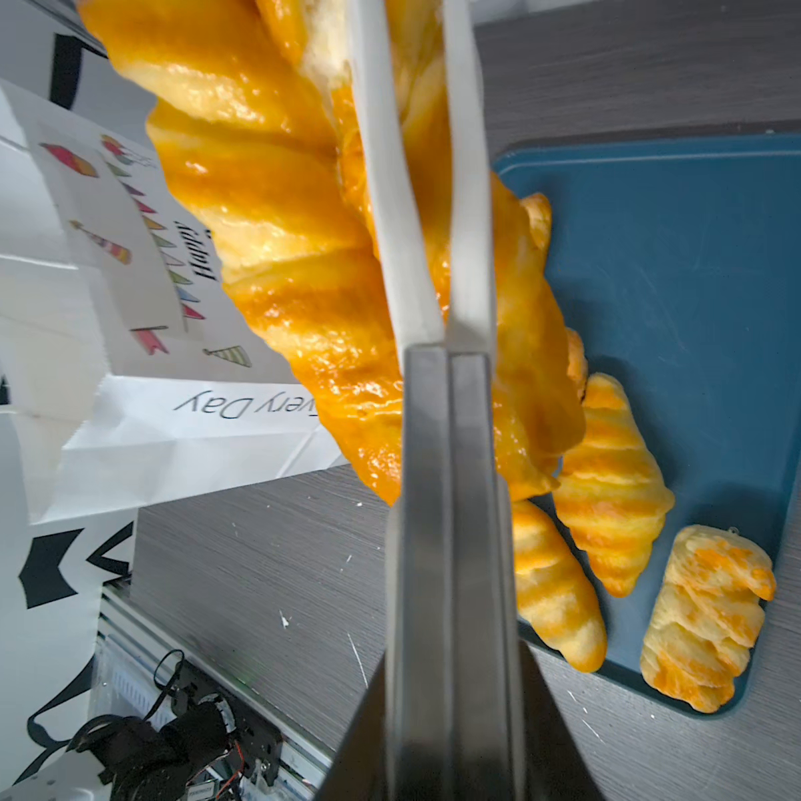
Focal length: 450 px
How far away does the blue tray sit from the point where this was shot?
32.3 cm.
Estimate the actual length of the golden croissant at (706, 619).
10.9 cm.
